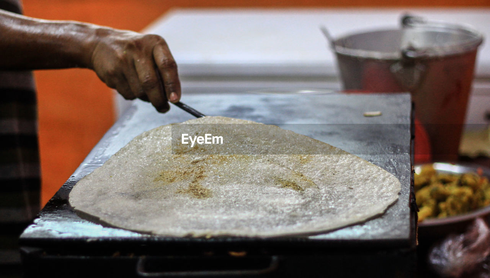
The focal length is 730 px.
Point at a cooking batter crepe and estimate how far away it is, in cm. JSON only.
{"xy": [234, 185], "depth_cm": 79.6}
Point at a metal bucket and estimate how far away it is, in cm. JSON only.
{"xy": [417, 73], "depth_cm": 141.1}
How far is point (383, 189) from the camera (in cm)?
77.4
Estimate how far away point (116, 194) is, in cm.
78.7
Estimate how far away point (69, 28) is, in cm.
98.3
